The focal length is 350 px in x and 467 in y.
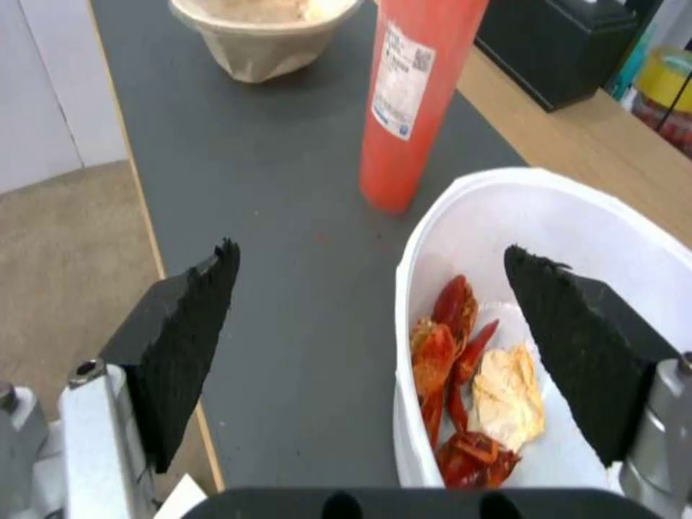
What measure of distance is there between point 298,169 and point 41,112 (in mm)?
1254

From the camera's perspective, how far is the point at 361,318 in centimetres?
29.4

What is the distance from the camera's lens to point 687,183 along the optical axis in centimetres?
46.9

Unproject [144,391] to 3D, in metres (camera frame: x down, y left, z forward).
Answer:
(0.022, 0.045, 0.077)

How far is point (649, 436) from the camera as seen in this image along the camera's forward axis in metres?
0.076

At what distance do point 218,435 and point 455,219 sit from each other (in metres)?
0.193

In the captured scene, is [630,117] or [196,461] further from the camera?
[196,461]

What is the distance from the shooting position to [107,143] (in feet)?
4.316

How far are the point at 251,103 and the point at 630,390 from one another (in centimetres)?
41.0

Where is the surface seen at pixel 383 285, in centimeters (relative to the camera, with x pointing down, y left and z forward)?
(1.7, -3.3, 31.2)

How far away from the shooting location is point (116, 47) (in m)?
0.416

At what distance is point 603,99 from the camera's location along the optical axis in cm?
55.2

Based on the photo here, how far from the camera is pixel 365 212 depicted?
0.353 metres

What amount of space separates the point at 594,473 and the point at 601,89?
1.706 ft

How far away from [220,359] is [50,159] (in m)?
1.407

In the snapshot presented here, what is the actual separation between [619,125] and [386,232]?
43.2cm

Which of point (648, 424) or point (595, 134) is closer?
point (648, 424)

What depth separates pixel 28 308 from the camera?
103.2 centimetres

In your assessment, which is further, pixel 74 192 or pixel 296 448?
pixel 74 192

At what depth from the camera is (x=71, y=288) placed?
108.5 cm

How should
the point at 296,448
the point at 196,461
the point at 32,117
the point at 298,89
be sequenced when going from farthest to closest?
1. the point at 32,117
2. the point at 196,461
3. the point at 298,89
4. the point at 296,448

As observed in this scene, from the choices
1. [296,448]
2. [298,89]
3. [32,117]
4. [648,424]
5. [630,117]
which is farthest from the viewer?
[32,117]

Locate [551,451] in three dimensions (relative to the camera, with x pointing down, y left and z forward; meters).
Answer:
(0.102, -0.146, 0.246)
